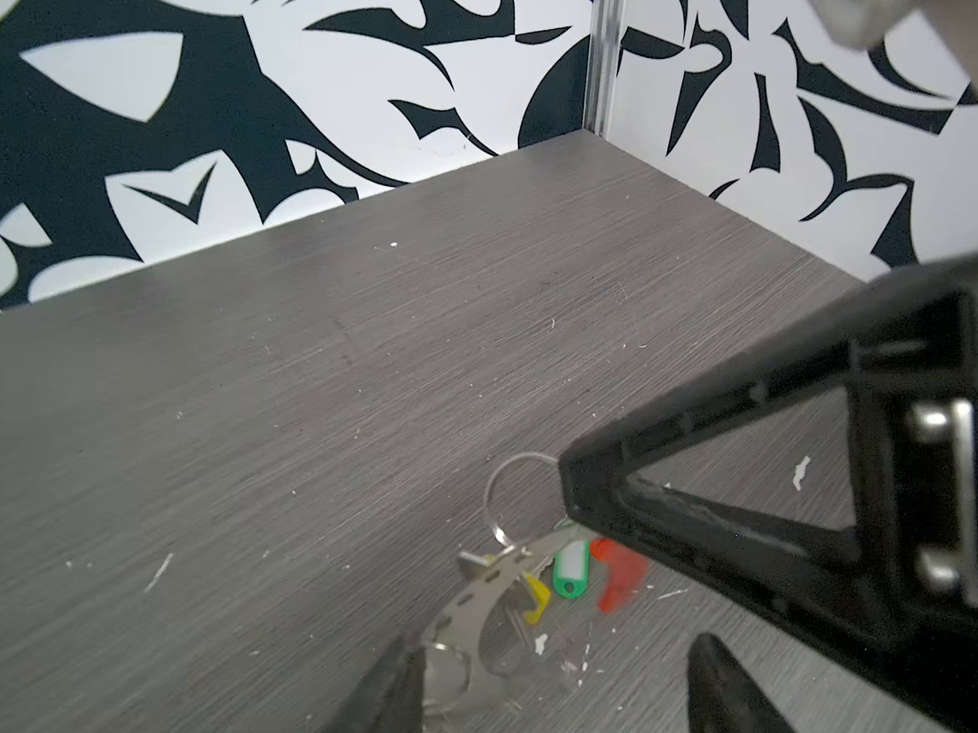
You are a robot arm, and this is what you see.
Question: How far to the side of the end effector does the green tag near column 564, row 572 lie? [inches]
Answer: Right: 0.5 in

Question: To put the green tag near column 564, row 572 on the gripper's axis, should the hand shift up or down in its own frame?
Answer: Down

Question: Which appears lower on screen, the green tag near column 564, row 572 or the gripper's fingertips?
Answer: The gripper's fingertips

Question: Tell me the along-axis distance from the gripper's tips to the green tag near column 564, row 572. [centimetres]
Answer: About 16.9 cm

